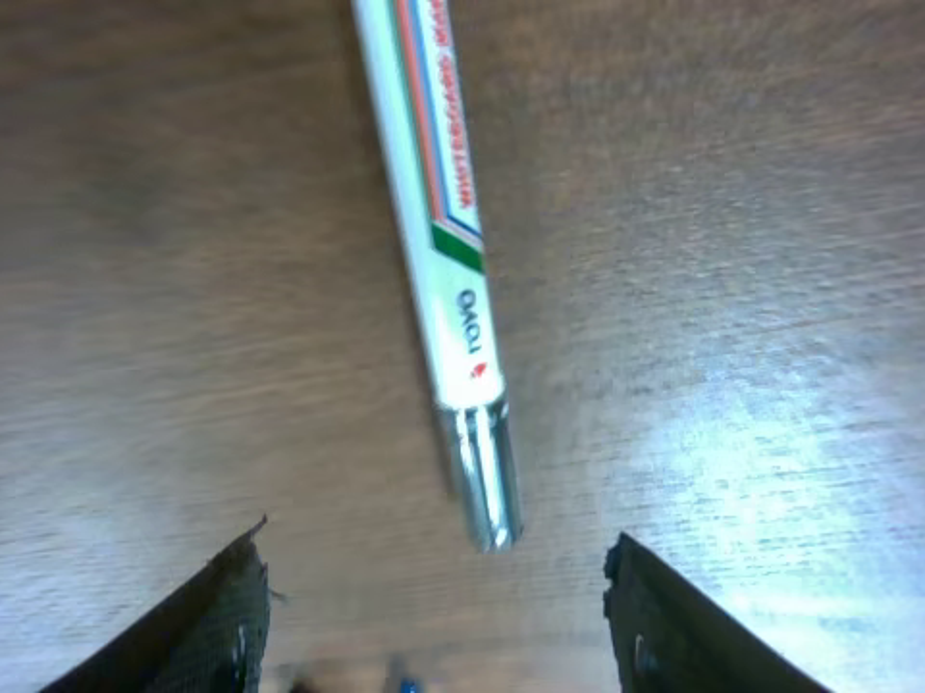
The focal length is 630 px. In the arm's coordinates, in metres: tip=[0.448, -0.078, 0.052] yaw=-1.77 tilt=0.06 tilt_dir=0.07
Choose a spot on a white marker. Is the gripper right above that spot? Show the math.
White marker: pixel (475, 434)
Going straight down, the gripper lands at: (445, 423)
Error right in the picture ≈ 0.007 m
Error up in the picture ≈ -0.003 m
Picture right, in the arm's axes = (cos(yaw), sin(yaw)) = (cos(-1.77), sin(-1.77)) = (-0.198, -0.980)
Picture up, in the arm's axes = (-sin(yaw), cos(yaw)) = (0.980, -0.198)
Move = error right × picture right + error up × picture up = 0.007 × (-0.198, -0.980) + (-0.003) × (0.980, -0.198) = (-0.004, -0.006) m
Goal = tip + move = (0.448, -0.078) + (-0.004, -0.006) = (0.444, -0.084) m
Length of the move = √((-0.004)² + (-0.006)²) = 0.007 m
Lined up (within 0.02 m)? 0.007 < 0.02, so yes
